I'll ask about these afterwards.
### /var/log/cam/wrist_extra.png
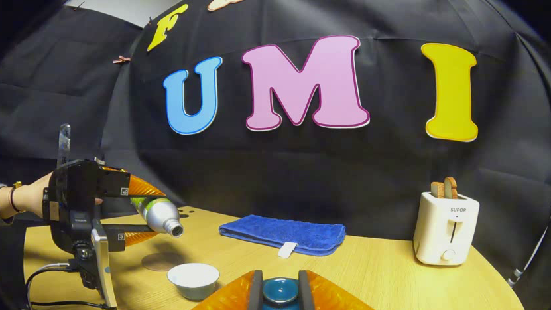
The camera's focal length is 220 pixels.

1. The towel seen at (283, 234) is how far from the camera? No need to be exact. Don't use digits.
Five hundred forty-six millimetres.
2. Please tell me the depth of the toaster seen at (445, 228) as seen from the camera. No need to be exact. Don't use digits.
Two hundred eighty-five millimetres.
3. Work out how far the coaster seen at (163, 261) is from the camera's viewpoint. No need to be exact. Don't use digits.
Three hundred forty-nine millimetres.
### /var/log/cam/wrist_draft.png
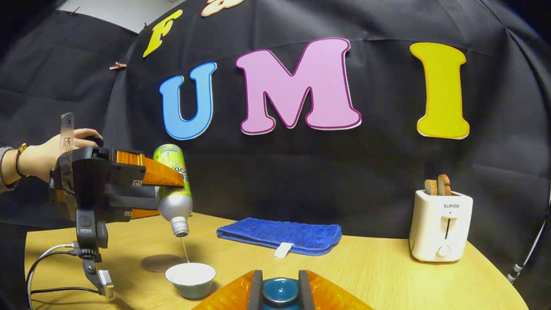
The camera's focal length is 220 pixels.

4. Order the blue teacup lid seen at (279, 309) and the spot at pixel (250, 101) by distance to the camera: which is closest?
The blue teacup lid seen at (279, 309).
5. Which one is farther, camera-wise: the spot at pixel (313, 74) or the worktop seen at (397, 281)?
The spot at pixel (313, 74).
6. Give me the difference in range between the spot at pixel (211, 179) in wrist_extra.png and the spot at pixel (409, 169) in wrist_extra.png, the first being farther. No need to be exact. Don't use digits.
Three hundred twenty-six millimetres.
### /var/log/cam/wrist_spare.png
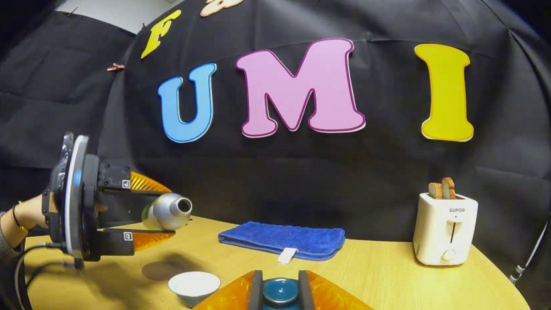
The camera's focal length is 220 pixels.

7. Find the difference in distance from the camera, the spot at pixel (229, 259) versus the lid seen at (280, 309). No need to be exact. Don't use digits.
Three hundred sixty-eight millimetres.
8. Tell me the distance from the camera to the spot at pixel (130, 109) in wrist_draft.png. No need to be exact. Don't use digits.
One thousand fifty-one millimetres.
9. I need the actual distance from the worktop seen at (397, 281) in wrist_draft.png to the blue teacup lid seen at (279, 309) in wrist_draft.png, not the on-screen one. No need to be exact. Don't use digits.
Three hundred twenty-nine millimetres.
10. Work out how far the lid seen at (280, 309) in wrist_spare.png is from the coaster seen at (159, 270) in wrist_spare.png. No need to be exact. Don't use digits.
Three hundred ninety-four millimetres.
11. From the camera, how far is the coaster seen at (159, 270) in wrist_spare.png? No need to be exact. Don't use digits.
Three hundred thirty-five millimetres.
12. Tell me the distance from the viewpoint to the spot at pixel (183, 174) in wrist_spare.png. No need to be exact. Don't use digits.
Eight hundred twenty-nine millimetres.
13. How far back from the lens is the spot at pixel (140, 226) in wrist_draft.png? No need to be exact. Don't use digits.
Six hundred thirty-seven millimetres.
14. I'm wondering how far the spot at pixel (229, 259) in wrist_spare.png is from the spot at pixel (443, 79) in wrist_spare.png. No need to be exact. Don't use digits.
Seven hundred thirty-one millimetres.
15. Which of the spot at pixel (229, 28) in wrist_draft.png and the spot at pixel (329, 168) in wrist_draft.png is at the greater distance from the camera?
The spot at pixel (229, 28) in wrist_draft.png.
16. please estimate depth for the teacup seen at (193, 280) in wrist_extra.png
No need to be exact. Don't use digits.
Two hundred fifty-three millimetres.
